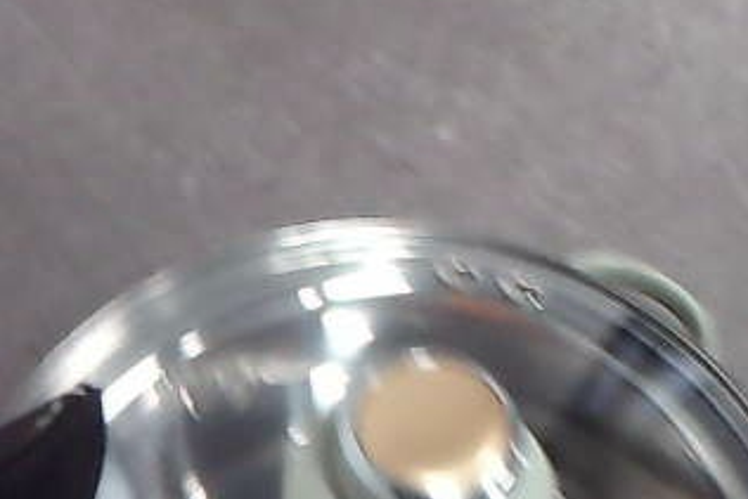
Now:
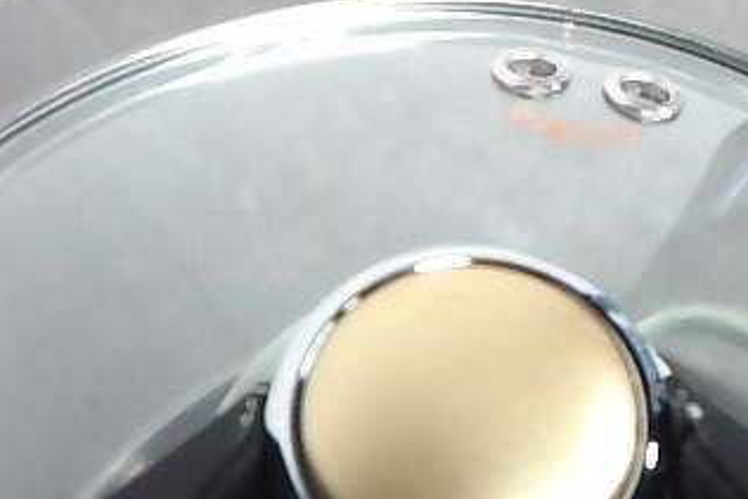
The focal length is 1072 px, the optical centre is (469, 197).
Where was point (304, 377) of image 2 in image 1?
moved
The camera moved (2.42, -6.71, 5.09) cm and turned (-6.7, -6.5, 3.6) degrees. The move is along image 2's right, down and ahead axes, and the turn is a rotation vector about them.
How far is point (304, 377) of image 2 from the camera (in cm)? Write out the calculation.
Match in image 1: it moved, so can't triangulate
Estimated depth: about 11.1 cm
